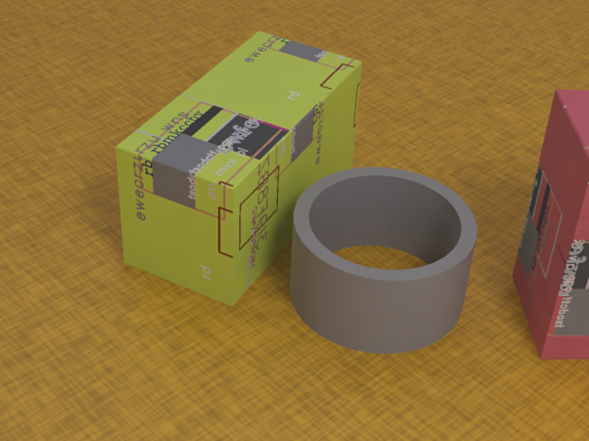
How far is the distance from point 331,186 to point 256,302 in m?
0.072

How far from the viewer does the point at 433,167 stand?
63.6 cm

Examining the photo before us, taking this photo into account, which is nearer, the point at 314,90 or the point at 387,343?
the point at 387,343

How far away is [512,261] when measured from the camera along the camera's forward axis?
1.865 feet

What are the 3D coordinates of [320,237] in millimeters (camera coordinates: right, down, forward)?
(14, 9, 552)

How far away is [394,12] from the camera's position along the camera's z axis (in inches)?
31.42

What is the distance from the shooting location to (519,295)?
54.4cm

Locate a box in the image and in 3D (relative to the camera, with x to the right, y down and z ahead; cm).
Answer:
(235,163), at (-2.9, -2.7, 49.8)

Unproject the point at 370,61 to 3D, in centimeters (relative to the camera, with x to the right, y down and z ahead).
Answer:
(5.4, -11.4, 73.7)

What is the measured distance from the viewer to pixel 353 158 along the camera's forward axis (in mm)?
640

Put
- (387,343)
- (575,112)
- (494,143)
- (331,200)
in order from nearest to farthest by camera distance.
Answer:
(575,112) → (387,343) → (331,200) → (494,143)

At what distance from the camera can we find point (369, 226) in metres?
0.566

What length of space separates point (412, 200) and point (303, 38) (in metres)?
0.250

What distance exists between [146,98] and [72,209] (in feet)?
0.409

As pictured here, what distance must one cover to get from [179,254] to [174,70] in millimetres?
225

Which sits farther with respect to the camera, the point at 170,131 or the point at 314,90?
the point at 314,90

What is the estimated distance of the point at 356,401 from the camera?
483mm

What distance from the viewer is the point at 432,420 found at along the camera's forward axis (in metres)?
0.476
